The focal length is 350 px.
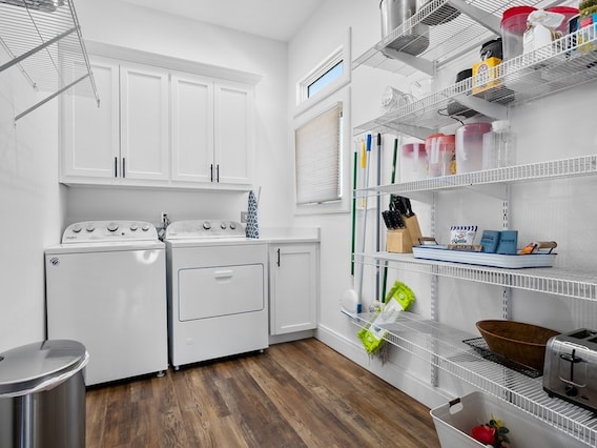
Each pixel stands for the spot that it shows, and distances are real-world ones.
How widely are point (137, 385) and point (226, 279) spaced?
2.87 ft

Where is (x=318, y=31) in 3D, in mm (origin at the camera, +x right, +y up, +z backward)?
(180, 1674, -3002)

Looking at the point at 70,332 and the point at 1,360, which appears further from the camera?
the point at 70,332

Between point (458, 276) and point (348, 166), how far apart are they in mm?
1375

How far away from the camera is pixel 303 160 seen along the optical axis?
10.7ft

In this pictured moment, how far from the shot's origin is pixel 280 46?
3.56m

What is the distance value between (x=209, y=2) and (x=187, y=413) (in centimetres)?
309

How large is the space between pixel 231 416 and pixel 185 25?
3183 millimetres

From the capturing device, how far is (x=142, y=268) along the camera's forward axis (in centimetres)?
232

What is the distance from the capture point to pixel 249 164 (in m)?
3.08

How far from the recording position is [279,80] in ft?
11.7

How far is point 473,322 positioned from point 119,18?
135 inches

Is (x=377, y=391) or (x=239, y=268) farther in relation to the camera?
(x=239, y=268)

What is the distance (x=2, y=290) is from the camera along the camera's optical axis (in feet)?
4.50

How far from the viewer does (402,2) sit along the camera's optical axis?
1571 mm

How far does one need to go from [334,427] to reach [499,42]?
6.13 feet

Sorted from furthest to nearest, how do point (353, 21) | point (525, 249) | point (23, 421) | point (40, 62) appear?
point (353, 21), point (40, 62), point (525, 249), point (23, 421)

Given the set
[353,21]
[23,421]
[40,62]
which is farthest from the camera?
[353,21]

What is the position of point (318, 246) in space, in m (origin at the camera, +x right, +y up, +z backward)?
(0.18, -0.20, -3.01)

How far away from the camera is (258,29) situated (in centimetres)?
335

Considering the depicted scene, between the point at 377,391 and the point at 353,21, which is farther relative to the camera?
the point at 353,21

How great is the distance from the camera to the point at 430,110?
5.25 ft

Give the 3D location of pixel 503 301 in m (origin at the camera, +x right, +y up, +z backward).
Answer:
(0.90, -0.34, -1.49)
